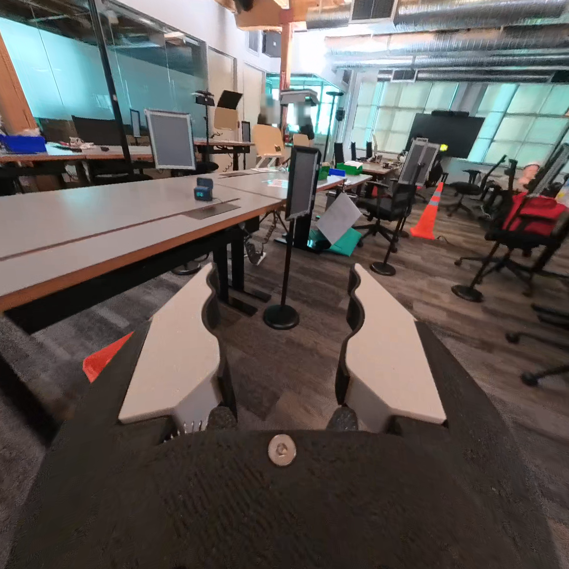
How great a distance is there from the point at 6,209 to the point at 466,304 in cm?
277.7

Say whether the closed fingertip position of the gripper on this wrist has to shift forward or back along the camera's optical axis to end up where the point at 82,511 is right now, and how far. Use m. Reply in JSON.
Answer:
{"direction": "back", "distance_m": 0.109}

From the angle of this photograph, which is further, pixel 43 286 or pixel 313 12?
pixel 313 12

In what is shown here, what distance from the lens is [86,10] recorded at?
3249 millimetres

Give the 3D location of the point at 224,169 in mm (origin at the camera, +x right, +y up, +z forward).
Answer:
(-1154, 2214, 4591)

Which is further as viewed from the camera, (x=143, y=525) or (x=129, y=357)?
(x=129, y=357)

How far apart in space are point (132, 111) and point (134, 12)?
2225 millimetres

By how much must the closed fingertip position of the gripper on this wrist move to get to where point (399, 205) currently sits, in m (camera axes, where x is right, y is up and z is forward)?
(1.289, 0.870, 2.518)

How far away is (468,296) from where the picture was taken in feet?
6.761

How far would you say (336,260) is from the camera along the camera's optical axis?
2.486m

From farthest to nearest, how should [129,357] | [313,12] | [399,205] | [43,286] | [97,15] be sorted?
[313,12]
[399,205]
[97,15]
[43,286]
[129,357]

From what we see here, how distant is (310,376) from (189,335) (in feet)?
4.207

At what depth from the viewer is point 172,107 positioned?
4730 millimetres

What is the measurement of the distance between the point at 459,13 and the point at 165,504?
5.617 meters

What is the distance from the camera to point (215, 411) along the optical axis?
6.3cm

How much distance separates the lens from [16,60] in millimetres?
2865

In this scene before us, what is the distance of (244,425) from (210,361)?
1.124 m

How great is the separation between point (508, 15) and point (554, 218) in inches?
132.55

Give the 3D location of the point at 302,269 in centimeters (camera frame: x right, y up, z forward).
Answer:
(16.8, 14.5, 226.9)

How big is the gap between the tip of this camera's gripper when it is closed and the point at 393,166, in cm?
565.8

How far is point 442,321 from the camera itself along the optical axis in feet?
5.808

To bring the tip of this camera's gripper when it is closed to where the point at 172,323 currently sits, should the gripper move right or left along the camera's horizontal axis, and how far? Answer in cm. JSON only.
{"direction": "left", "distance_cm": 4.1}

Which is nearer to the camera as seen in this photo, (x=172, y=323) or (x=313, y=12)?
(x=172, y=323)

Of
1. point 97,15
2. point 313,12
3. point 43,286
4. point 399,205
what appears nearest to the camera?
point 43,286

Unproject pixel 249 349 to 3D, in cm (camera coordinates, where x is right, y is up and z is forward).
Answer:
(-19.9, -37.6, 137.8)

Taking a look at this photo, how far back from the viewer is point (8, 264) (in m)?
0.534

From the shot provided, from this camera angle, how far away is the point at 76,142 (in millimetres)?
2218
